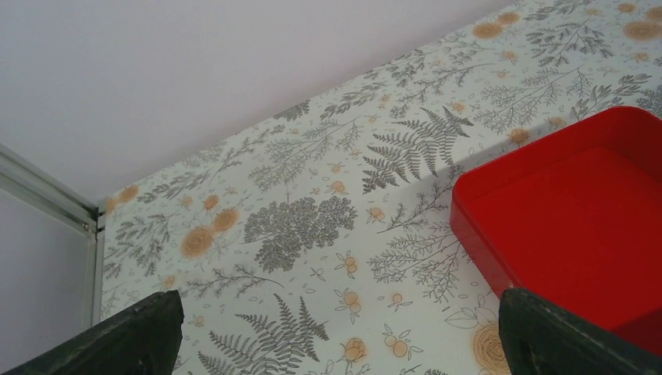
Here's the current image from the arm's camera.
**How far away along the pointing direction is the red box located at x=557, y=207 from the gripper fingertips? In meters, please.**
Roughly 0.205 meters

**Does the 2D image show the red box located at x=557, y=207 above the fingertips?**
Yes

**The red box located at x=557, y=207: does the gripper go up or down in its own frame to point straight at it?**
Down

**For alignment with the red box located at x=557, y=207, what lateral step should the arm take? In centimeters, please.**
Right: 20.5 centimeters

